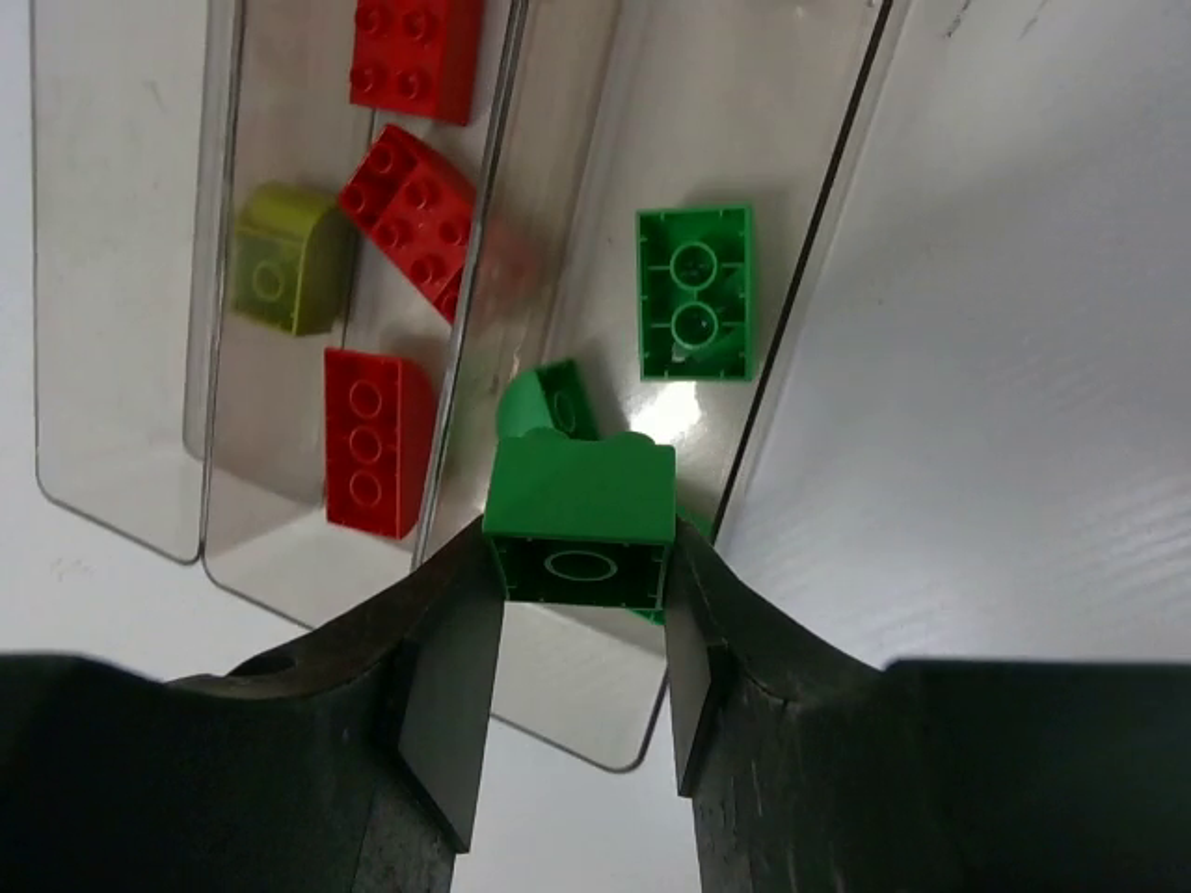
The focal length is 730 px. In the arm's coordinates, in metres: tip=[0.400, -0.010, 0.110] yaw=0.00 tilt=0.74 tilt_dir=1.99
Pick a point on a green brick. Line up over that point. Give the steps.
Green brick: pixel (696, 255)
Where the gripper would land: (583, 534)
Offset right in the image ≈ 0.003 m
Offset up in the image ≈ 0.058 m
Image right, in the arm's axes = (cos(yaw), sin(yaw)) = (cos(0.00), sin(0.00)) = (1.000, 0.000)
Image up, in the arm's axes = (-sin(yaw), cos(yaw)) = (0.000, 1.000)
Move = offset right × image right + offset up × image up = 0.003 × (1.000, 0.000) + 0.058 × (0.000, 1.000) = (0.003, 0.058) m
Target = tip + move = (0.400, -0.010) + (0.003, 0.058) = (0.403, 0.048) m
Length of the move = √(0.003² + 0.058²) = 0.058 m
Lined up before the move (within 0.02 m)? 0.058 ≥ 0.02, so no
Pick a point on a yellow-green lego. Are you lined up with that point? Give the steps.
Yellow-green lego: pixel (294, 242)
Where the gripper would land: (583, 534)
Offset right in the image ≈ -0.131 m
Offset up in the image ≈ 0.064 m
Image right, in the arm's axes = (cos(yaw), sin(yaw)) = (cos(0.00), sin(0.00)) = (1.000, 0.000)
Image up, in the arm's axes = (-sin(yaw), cos(yaw)) = (0.000, 1.000)
Move = offset right × image right + offset up × image up = -0.131 × (1.000, 0.000) + 0.064 × (0.000, 1.000) = (-0.131, 0.064) m
Target = tip + move = (0.400, -0.010) + (-0.131, 0.064) = (0.269, 0.054) m
Length of the move = √((-0.131)² + 0.064²) = 0.146 m
Lined up (within 0.02 m)? 0.146 ≥ 0.02, so no
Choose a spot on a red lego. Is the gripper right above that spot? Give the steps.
Red lego: pixel (415, 54)
Where the gripper would land: (583, 534)
Offset right in the image ≈ -0.083 m
Offset up in the image ≈ 0.117 m
Image right, in the arm's axes = (cos(yaw), sin(yaw)) = (cos(0.00), sin(0.00)) = (1.000, 0.000)
Image up, in the arm's axes = (-sin(yaw), cos(yaw)) = (0.000, 1.000)
Move = offset right × image right + offset up × image up = -0.083 × (1.000, 0.000) + 0.117 × (0.000, 1.000) = (-0.083, 0.117) m
Target = tip + move = (0.400, -0.010) + (-0.083, 0.117) = (0.317, 0.107) m
Length of the move = √((-0.083)² + 0.117²) = 0.143 m
Lined up (within 0.02 m)? 0.143 ≥ 0.02, so no
